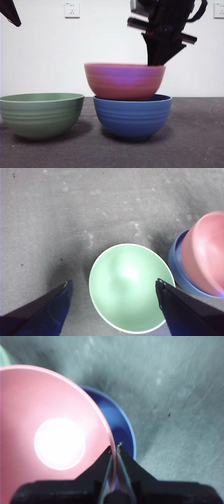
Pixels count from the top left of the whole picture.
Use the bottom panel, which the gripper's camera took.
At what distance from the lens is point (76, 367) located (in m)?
0.258

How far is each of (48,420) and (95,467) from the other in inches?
4.21

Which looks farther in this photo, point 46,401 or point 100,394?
point 100,394

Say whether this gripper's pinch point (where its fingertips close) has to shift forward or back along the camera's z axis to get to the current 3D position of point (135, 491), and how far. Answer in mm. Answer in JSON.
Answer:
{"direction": "back", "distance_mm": 58}

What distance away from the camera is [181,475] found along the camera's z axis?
24.4 cm

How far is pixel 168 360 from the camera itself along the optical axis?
0.251 meters

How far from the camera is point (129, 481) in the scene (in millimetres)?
77

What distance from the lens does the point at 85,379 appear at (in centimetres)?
25.7

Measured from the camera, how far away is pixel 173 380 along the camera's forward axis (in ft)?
0.820

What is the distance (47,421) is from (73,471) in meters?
0.062

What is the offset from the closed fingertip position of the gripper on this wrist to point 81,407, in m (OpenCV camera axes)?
(-0.033, -0.042, 0.028)

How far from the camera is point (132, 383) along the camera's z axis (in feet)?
0.830

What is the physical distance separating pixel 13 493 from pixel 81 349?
218mm

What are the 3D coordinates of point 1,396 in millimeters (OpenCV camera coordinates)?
(-98, -20, 137)

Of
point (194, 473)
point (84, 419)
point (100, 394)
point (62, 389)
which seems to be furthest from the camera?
point (194, 473)

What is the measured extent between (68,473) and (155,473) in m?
0.136

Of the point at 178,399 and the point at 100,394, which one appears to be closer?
the point at 100,394

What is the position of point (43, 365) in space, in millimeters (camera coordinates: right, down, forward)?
(-116, -88, 259)

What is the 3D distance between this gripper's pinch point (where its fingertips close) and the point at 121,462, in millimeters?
25

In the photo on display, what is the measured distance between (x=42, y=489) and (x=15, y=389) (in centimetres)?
11.5

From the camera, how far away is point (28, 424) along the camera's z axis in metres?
0.168

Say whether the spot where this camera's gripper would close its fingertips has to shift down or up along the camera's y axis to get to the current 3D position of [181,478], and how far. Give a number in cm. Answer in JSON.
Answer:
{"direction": "down", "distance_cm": 6.1}

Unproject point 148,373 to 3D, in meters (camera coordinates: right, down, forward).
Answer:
(0.054, -0.073, 0.252)

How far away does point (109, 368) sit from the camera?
0.838 feet

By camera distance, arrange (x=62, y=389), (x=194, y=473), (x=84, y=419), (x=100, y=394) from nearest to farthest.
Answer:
1. (x=62, y=389)
2. (x=84, y=419)
3. (x=100, y=394)
4. (x=194, y=473)

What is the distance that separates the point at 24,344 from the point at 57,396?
0.177 metres

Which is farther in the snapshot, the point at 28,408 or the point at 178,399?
the point at 178,399
